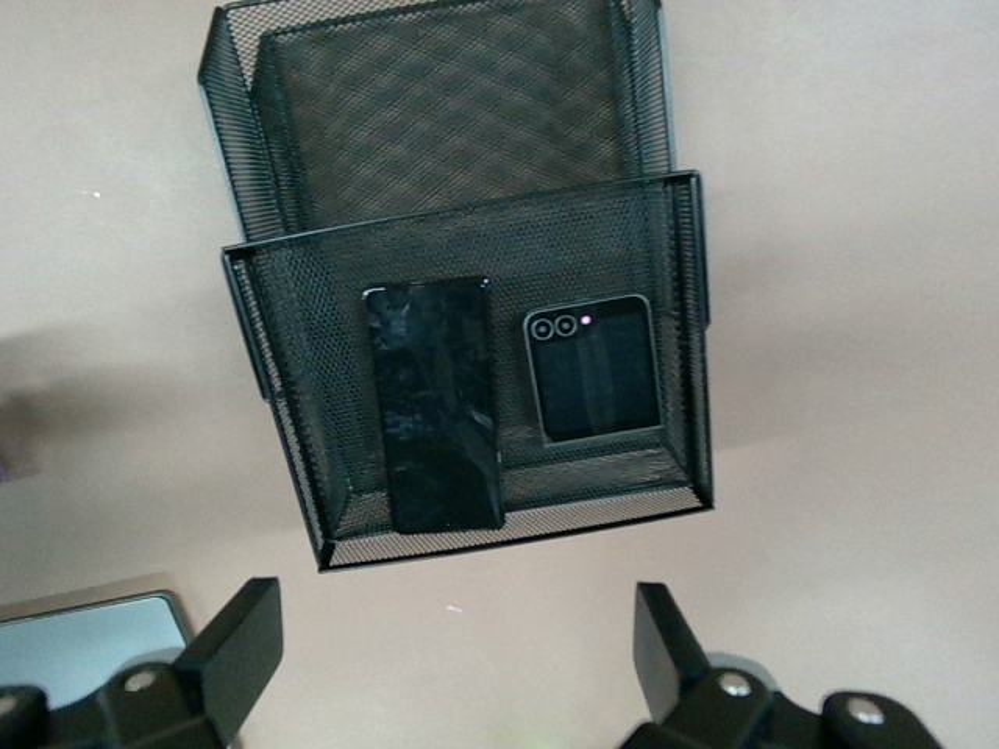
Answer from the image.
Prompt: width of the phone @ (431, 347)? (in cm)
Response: 6.5 cm.

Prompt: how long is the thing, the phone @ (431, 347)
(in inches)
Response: 6.0 in.

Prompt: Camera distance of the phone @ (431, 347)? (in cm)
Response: 34.4 cm.

